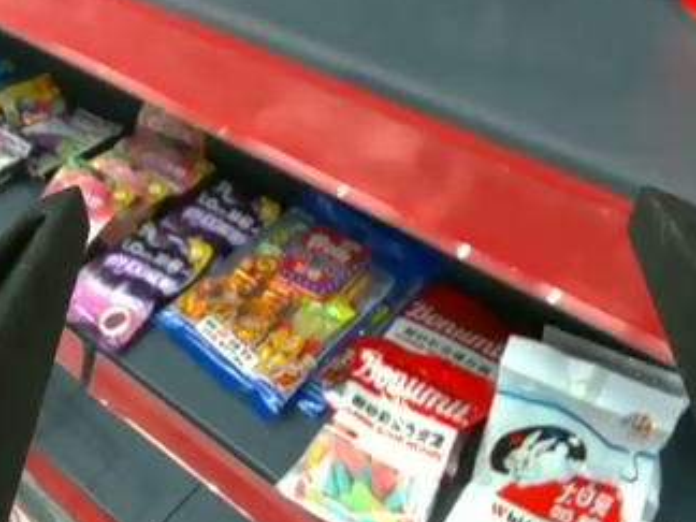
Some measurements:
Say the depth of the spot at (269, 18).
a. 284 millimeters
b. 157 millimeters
a
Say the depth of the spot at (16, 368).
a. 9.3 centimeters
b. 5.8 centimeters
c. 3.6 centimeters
a
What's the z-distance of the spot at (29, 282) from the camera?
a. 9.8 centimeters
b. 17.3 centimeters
a
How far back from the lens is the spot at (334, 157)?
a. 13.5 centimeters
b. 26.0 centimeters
b
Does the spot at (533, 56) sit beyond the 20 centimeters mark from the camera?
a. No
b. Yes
b
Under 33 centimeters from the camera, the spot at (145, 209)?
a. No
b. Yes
a
